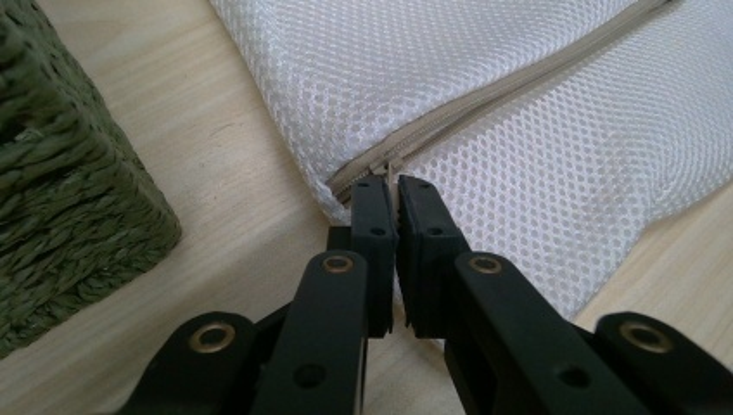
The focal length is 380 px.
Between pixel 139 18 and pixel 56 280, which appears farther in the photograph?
pixel 139 18

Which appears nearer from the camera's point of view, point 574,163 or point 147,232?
point 147,232

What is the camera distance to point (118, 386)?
10.1cm

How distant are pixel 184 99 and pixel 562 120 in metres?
0.148

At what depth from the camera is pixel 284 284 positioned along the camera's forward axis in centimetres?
11.8

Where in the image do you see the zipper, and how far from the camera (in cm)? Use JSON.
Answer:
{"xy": [483, 104], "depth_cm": 14.0}

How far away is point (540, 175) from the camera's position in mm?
139

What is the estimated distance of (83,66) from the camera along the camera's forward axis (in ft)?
0.426

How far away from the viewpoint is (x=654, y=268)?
0.481 ft

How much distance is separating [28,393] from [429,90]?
0.469 ft

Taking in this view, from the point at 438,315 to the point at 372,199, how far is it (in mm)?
32

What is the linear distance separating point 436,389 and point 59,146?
11.2 cm

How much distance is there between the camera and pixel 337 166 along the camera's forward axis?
10.9cm

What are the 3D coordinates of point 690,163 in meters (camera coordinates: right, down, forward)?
(0.142, -0.019, 0.162)

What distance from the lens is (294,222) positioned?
0.125 meters

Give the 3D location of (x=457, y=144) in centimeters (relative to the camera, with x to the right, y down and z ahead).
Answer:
(3.3, -2.2, 13.2)

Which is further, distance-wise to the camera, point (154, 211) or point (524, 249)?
point (524, 249)

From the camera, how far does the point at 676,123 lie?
170 mm
